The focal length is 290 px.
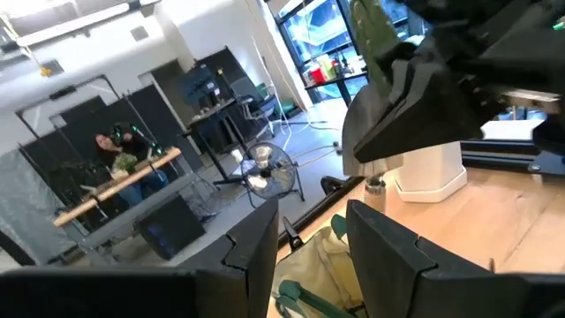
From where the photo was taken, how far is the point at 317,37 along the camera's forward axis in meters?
4.350

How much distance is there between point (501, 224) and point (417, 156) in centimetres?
14.8

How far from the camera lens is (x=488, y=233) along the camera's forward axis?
396 millimetres

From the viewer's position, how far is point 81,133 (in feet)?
11.612

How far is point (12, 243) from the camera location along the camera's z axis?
3.844 metres

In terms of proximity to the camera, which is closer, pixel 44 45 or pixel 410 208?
pixel 410 208

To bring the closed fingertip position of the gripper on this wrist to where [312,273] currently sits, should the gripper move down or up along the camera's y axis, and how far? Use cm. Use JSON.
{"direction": "down", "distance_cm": 10.8}

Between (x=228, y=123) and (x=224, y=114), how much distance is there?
0.268 meters

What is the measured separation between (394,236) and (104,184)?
11.296 feet

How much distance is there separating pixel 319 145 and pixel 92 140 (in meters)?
2.826

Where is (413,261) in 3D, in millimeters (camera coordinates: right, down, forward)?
(28, 22, 62)

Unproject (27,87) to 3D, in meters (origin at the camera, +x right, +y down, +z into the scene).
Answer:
(-3.282, -0.953, 3.608)

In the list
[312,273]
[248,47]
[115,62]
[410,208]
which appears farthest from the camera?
[248,47]

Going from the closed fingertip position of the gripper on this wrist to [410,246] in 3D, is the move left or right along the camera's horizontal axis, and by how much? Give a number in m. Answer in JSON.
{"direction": "right", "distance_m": 0.020}

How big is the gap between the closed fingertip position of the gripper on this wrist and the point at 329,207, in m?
0.541

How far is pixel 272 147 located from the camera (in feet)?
8.791

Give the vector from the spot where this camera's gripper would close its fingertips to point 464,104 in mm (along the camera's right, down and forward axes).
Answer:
(101, -54, 65)

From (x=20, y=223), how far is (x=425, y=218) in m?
5.154

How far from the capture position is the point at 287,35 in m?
4.805

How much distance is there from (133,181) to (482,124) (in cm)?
308.7

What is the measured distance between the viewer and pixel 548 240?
34.9 centimetres

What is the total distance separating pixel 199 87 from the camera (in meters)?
3.339

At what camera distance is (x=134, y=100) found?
376.7cm

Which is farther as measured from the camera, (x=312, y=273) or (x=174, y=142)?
(x=174, y=142)

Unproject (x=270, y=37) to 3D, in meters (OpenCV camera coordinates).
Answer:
(-0.253, -2.150, 4.934)

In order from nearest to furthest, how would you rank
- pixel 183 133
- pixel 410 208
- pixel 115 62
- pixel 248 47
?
pixel 410 208
pixel 183 133
pixel 115 62
pixel 248 47

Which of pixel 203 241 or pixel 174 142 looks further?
pixel 174 142
